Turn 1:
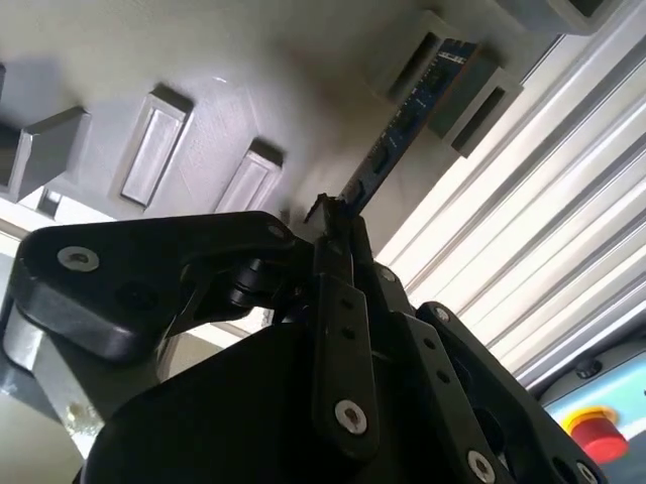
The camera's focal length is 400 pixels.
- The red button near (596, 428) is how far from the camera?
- 253 mm.
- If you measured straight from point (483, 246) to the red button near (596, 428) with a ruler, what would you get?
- 144 mm.
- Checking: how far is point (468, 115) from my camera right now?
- 167 mm.
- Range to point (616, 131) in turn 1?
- 199 mm.
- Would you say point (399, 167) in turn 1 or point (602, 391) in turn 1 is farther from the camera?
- Point (602, 391) in turn 1.
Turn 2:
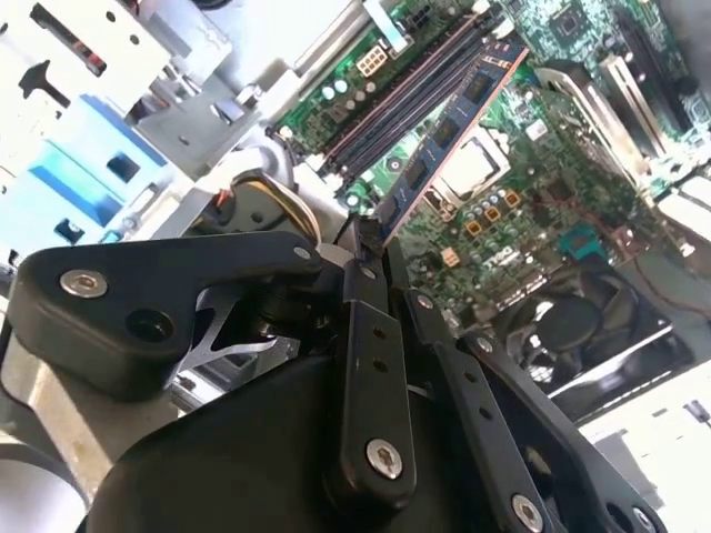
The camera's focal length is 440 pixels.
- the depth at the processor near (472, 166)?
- 332 mm.
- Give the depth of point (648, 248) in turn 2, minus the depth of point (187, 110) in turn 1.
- 152 mm.
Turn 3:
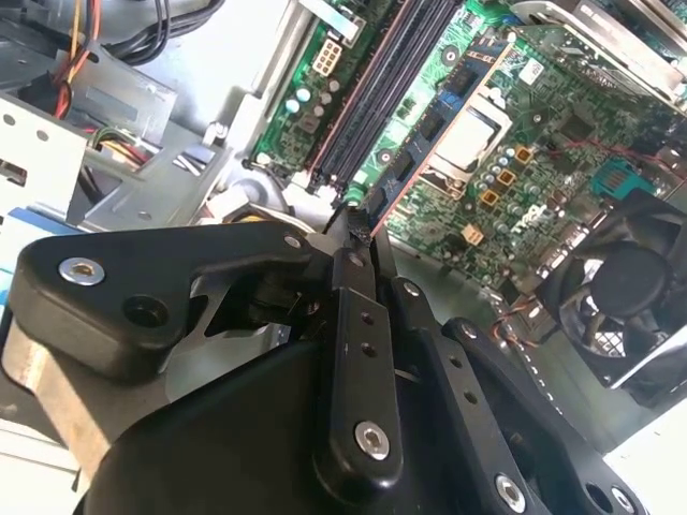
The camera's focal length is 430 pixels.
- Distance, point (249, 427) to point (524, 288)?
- 307 mm.
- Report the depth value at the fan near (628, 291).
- 239 mm.
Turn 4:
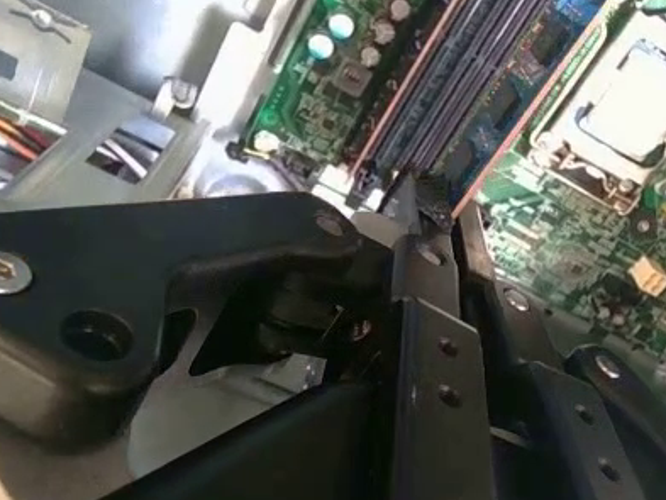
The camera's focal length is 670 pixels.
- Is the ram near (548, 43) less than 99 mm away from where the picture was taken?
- No.
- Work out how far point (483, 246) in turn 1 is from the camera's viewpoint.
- 232 mm.
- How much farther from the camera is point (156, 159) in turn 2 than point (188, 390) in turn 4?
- 86 mm.
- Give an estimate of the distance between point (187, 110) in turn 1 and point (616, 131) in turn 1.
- 209 mm.
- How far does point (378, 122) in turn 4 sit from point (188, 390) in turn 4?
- 141 mm.
